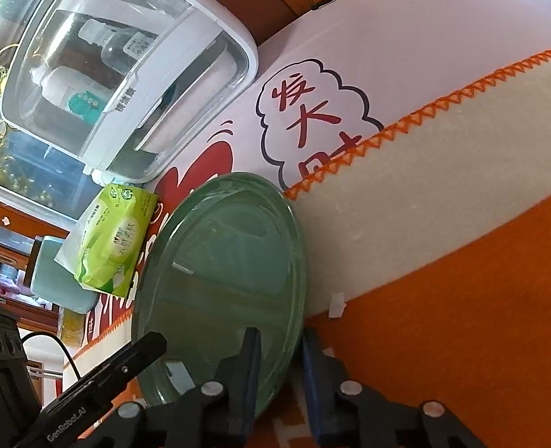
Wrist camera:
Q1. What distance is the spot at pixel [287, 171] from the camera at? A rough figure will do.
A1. Somewhere near 18 centimetres.

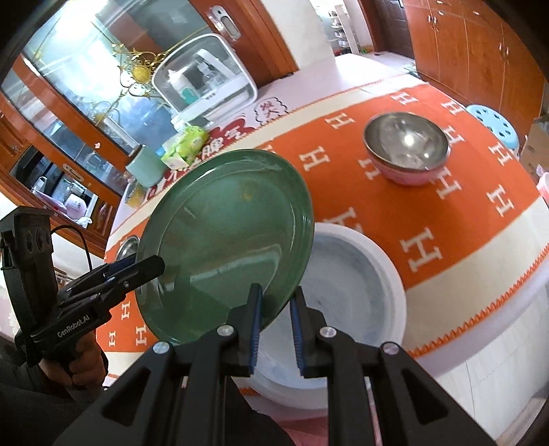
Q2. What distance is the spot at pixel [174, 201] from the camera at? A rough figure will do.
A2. Somewhere near 20 centimetres.

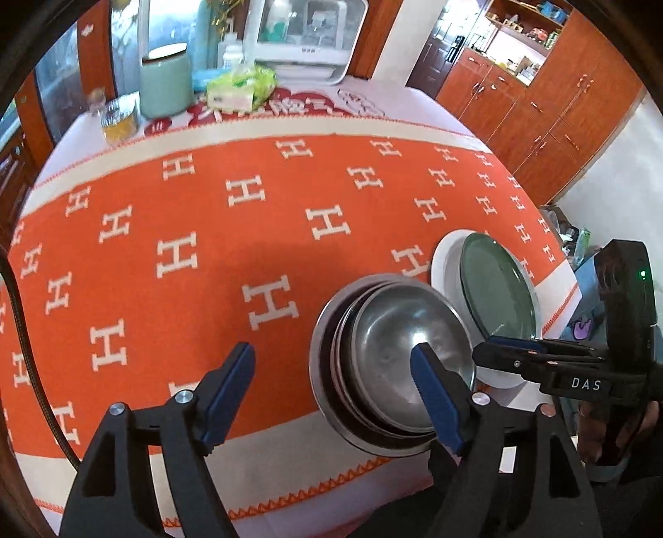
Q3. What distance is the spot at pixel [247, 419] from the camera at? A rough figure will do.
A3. Somewhere near 18 centimetres.

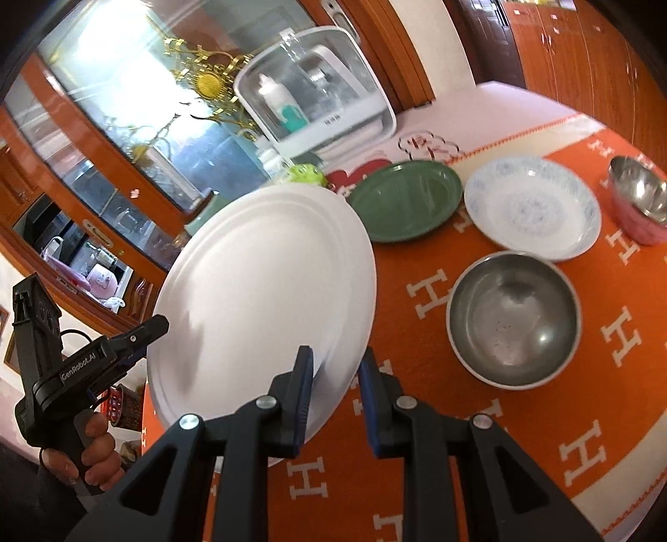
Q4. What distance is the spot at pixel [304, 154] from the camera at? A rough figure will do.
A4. Somewhere near 47 centimetres.

